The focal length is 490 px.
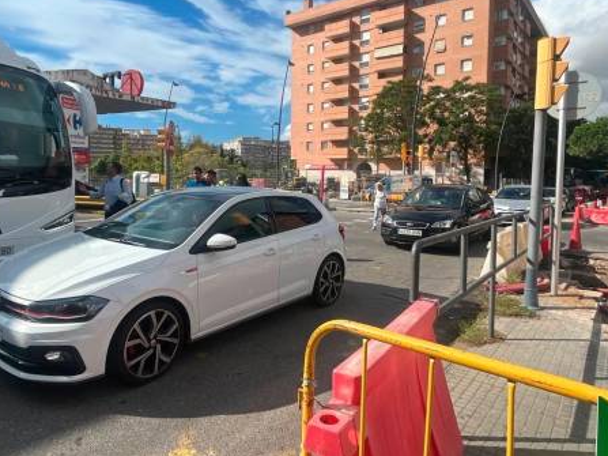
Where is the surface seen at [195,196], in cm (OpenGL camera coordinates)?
(-114, 33, -509)

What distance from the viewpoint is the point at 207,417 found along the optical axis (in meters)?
3.43

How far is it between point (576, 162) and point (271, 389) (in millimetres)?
72888

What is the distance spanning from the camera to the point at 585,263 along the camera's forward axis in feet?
31.6

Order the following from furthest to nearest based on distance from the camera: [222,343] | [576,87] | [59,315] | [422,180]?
[422,180] → [576,87] → [222,343] → [59,315]

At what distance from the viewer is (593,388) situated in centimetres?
162

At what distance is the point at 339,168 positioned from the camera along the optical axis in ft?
205

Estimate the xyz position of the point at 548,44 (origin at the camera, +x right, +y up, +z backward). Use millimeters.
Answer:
(2654, 2007, -5520)

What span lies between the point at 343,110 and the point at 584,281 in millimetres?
55397

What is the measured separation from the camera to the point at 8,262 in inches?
162

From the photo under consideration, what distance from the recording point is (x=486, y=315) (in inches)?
232

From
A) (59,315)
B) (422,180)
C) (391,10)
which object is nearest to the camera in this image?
(59,315)

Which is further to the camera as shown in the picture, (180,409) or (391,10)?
(391,10)

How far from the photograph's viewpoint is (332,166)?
2464 inches

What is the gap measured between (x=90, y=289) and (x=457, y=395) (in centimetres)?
277

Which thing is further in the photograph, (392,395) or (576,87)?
(576,87)

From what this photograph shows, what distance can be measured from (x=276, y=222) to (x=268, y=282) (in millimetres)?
670

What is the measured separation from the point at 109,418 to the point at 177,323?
0.90 meters

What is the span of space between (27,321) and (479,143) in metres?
44.1

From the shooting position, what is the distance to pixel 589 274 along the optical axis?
8728 mm

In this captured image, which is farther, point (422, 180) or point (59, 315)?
point (422, 180)

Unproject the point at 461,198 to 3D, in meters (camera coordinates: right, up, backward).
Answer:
(3.58, 0.70, -11.58)

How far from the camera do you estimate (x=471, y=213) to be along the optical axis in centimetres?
1123
